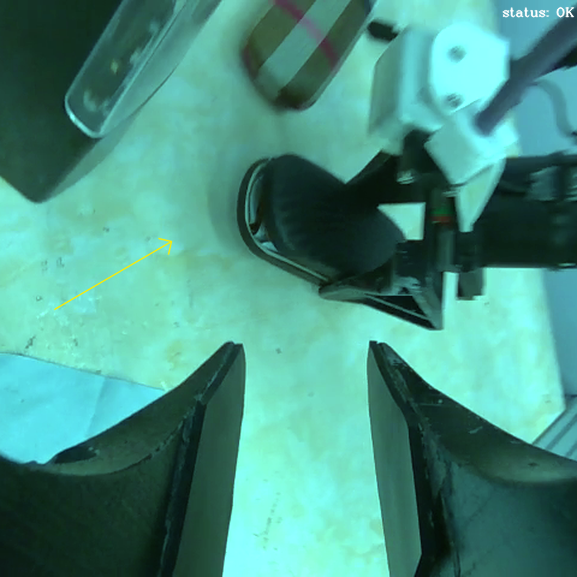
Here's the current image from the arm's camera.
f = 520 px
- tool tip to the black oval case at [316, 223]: 149 millimeters
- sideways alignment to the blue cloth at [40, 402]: left 116 millimeters
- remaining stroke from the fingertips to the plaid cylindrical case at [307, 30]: 250 millimeters
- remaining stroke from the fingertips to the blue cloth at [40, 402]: 26 millimeters
